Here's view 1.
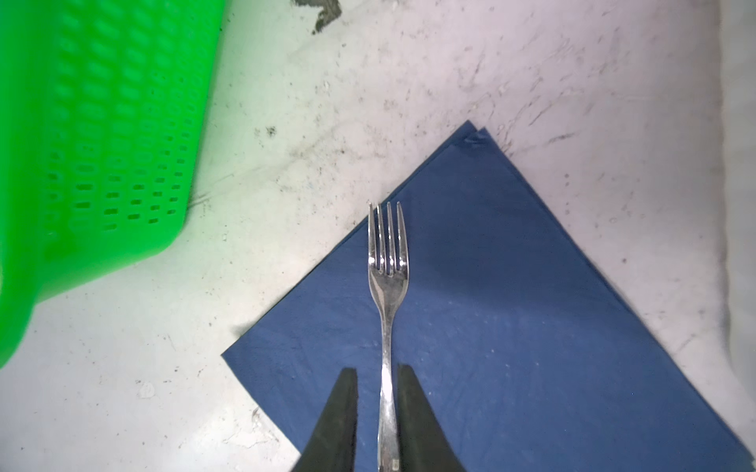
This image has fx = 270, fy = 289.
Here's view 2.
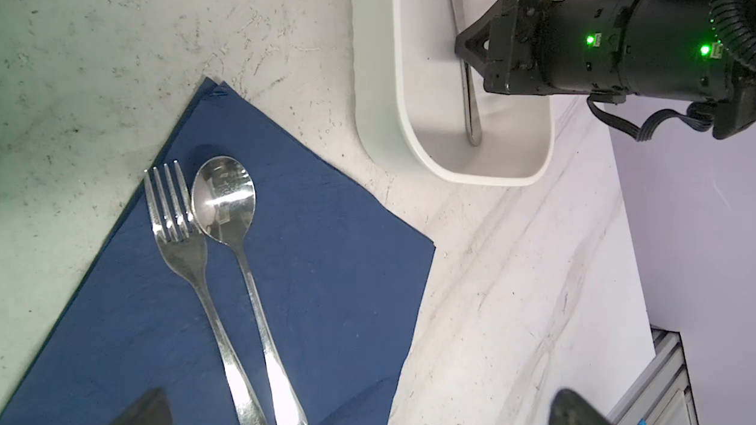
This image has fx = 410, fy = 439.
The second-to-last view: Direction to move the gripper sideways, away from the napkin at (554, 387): left.
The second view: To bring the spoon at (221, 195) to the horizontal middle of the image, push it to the right.
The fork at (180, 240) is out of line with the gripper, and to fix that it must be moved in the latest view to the right.
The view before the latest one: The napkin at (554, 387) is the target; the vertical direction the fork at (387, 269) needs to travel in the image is down.
